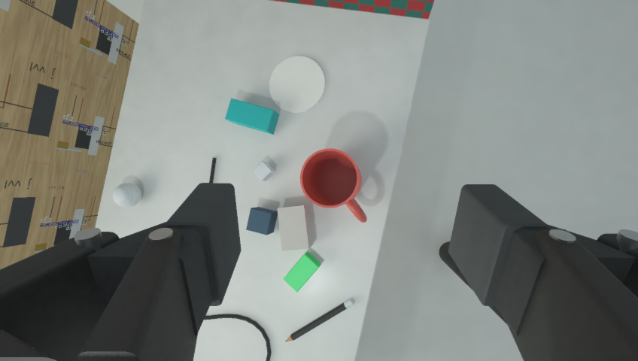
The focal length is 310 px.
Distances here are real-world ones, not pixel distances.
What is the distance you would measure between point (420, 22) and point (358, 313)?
0.467 metres

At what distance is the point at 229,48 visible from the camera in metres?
0.539

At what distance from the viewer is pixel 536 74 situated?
3.924ft

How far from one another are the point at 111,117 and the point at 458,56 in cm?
123.0

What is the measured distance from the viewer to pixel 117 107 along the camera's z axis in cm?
79.0

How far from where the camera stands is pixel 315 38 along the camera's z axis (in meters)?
0.513

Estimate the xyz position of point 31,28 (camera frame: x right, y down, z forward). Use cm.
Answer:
(-53.2, -28.2, 57.3)

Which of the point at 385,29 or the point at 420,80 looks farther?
the point at 420,80

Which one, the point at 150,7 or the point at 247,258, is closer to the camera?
the point at 247,258

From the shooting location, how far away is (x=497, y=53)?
1223 millimetres

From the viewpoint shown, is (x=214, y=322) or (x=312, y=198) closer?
(x=312, y=198)

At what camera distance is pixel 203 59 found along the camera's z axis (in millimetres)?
547

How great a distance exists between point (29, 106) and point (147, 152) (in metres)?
0.268

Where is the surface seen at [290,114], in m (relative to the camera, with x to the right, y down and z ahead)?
(-0.048, -0.110, 0.516)

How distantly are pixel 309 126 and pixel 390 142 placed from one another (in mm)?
134

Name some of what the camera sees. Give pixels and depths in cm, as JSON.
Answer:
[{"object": "pencil", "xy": [320, 320], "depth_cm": 48.7}, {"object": "mug", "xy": [332, 180], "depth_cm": 49.6}, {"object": "cube", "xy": [262, 220], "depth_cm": 48.2}, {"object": "block", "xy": [295, 227], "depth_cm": 47.5}, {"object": "coaster", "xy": [297, 84], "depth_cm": 51.2}]

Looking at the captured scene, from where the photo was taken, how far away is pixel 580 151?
1.162 metres

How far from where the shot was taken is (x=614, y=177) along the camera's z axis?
114.1cm
